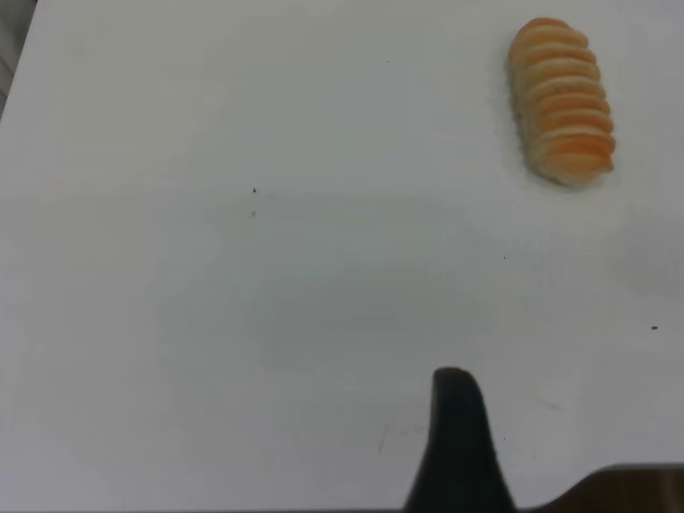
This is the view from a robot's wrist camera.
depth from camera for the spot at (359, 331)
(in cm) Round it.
Its depth is about 45 centimeters.
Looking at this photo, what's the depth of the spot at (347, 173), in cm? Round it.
Around 51 centimeters.
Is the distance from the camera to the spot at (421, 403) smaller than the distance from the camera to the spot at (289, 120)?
Yes.
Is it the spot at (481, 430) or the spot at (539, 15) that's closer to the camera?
It looks like the spot at (481, 430) is nearer.
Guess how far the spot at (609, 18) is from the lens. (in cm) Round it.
Looks like 58 centimeters.
